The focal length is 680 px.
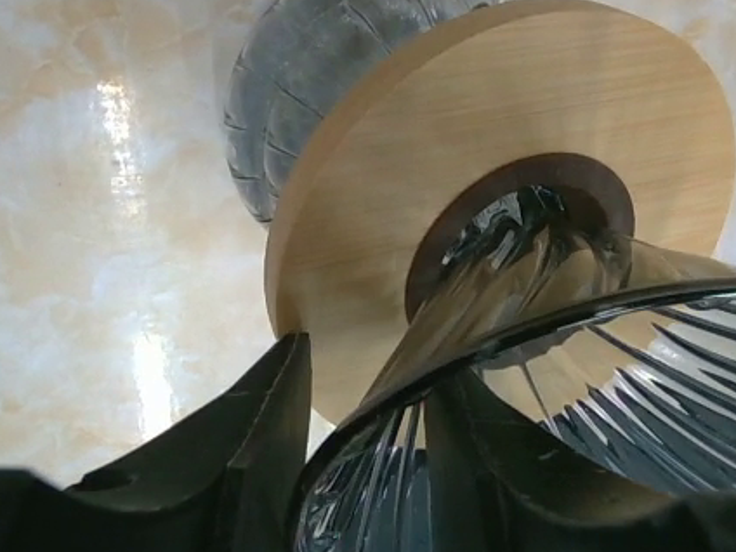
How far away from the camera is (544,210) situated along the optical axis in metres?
0.16

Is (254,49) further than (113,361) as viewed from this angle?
No

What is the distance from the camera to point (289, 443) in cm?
11.8

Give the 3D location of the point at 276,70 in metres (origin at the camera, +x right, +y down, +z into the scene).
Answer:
(-0.028, -0.062, 0.205)

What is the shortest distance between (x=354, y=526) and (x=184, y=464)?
0.212 ft

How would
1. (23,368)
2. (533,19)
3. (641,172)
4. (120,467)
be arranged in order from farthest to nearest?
(23,368) → (641,172) → (533,19) → (120,467)

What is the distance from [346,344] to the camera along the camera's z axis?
160 mm

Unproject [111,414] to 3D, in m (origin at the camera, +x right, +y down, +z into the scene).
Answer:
(-0.107, 0.057, 0.280)

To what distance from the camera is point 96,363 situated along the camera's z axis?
0.27 meters

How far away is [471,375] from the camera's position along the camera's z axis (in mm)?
117

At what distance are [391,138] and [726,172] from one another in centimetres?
9.3

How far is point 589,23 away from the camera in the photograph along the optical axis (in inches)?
5.19

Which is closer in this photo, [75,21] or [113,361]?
[75,21]

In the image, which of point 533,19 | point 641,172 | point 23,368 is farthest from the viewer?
point 23,368

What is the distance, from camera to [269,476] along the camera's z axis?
9.6cm

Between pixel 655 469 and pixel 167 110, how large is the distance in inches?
7.02

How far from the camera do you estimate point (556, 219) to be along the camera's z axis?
0.520 ft

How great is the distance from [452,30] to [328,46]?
0.08m

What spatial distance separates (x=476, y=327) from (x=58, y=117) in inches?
6.25

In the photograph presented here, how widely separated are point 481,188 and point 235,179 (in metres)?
0.12

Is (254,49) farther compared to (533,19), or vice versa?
(254,49)

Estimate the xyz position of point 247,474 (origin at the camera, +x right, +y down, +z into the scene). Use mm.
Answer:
(-14, 23, 80)

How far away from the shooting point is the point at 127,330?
0.26 meters
